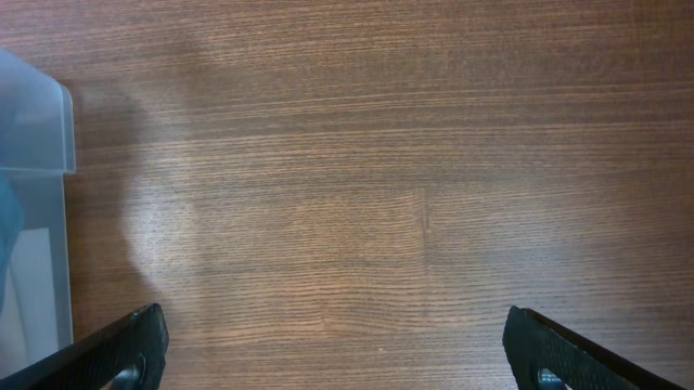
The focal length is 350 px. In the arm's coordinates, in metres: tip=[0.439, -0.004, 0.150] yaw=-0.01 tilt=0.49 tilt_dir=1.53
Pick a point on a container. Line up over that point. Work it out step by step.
Container: pixel (37, 137)
Spot straight below the gripper: (341, 256)
Offset right in the image ≈ -0.199 m
Offset up in the image ≈ 0.080 m
Image right, in the arm's axes = (cos(yaw), sin(yaw)) = (cos(-0.01), sin(-0.01)) = (1.000, -0.010)
Image up, in the arm's axes = (-sin(yaw), cos(yaw)) = (0.010, 1.000)
Move = offset right × image right + offset up × image up = -0.199 × (1.000, -0.010) + 0.080 × (0.010, 1.000) = (-0.198, 0.082) m
Target = tip + move = (0.439, -0.004) + (-0.198, 0.082) = (0.241, 0.078) m
Distance to move = √((-0.198)² + 0.082²) = 0.214 m
Already lined up (within 0.02 m)? 0.214 ≥ 0.02, so no
